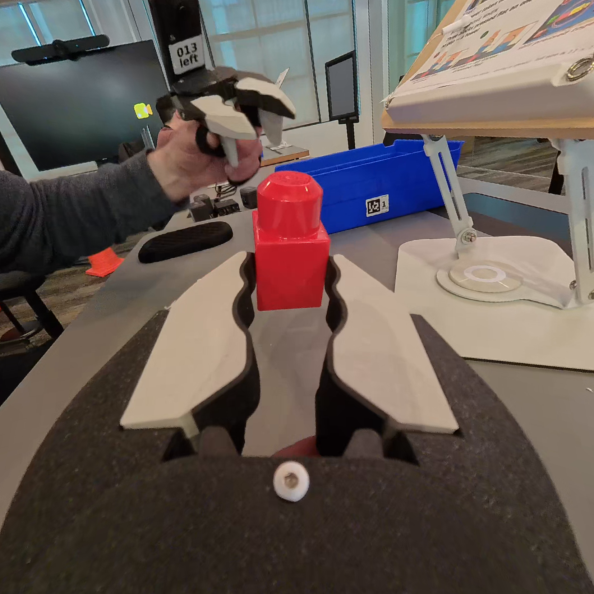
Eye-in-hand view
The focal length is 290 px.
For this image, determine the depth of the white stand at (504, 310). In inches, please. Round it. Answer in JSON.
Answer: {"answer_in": 10}
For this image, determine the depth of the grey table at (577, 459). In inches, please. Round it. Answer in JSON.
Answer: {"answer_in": 6}
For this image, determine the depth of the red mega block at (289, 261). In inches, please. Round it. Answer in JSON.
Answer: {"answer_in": 5}
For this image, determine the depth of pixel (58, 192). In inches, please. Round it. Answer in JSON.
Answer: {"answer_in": 15}
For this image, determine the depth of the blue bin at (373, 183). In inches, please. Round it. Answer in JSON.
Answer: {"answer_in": 18}
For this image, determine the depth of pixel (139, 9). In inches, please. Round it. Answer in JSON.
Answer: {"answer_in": 137}
